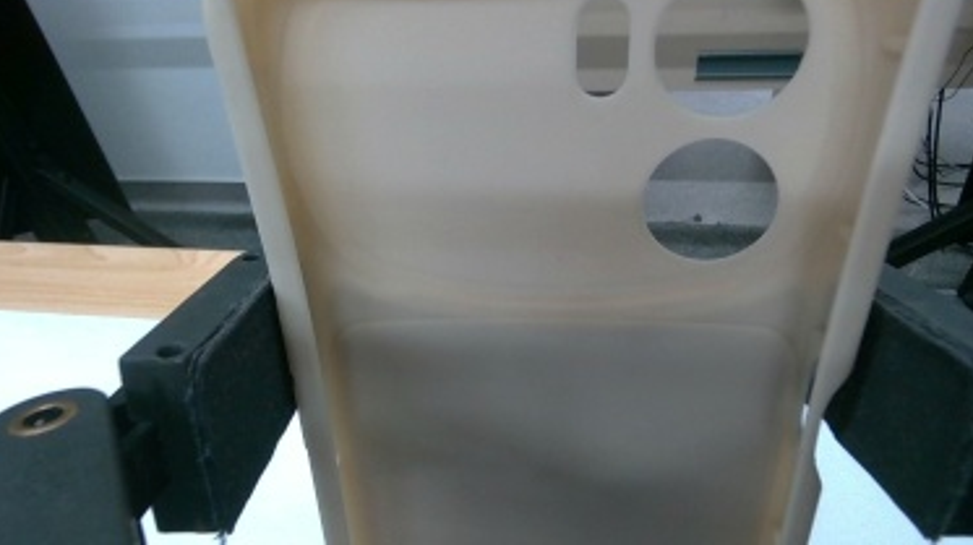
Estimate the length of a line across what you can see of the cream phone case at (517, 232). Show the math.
Physical size ≈ 7.4 cm
Edge pixels: (262, 232), (890, 232)
Size in the image = 890 − 262 = 628 px
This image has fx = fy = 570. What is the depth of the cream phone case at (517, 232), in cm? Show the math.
Depth = focal length × physical size / size in the image = 570 × 7.4 / 628 = 6.7 cm
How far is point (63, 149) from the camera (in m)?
1.283
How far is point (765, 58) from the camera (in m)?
1.204
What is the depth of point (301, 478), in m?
0.273
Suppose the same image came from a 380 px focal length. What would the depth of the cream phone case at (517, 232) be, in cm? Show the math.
Depth = focal length × physical size / size in the image = 380 × 7.4 / 628 = 4.5 cm
